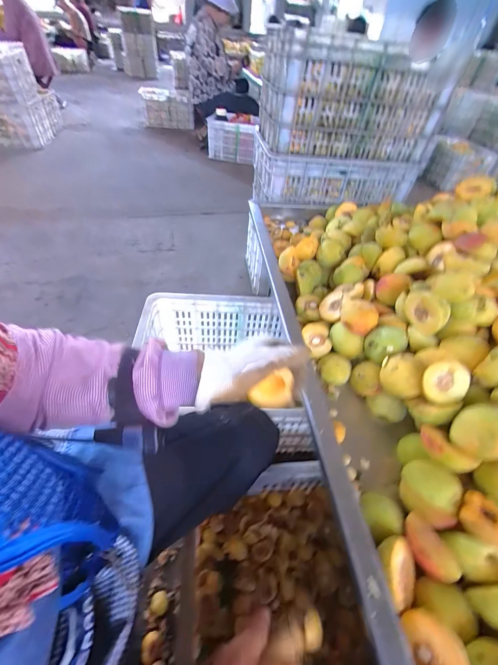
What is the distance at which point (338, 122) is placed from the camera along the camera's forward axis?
2.712ft

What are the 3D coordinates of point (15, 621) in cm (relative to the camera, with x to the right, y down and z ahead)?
(-11.8, 14.6, 14.6)

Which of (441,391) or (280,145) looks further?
(280,145)

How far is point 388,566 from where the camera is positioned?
0.284 m

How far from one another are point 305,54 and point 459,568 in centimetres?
107.1

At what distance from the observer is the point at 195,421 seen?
14.27 inches

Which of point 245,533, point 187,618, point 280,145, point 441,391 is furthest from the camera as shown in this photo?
point 280,145

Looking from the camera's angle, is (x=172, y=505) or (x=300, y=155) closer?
(x=172, y=505)

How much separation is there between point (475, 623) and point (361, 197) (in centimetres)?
106.0

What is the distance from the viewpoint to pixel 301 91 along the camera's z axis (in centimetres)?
75.1

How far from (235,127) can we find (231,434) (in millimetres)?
2517

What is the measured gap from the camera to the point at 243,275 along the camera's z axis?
53.59 inches

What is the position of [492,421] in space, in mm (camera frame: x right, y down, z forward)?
(276, 101, 328)

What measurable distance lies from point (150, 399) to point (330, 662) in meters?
0.472

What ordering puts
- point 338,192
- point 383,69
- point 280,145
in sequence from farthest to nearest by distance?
1. point 338,192
2. point 280,145
3. point 383,69

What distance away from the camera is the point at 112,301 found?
4.325 feet

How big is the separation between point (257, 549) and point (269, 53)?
1259mm

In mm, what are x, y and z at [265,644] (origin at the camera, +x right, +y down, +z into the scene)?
(15, 289, 268)

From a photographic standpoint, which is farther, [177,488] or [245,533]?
[245,533]

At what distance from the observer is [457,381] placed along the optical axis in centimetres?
37.1

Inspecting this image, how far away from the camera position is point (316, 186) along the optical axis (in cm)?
97.6

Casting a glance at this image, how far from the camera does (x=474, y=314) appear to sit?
1.342ft

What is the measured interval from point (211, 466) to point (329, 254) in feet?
1.657
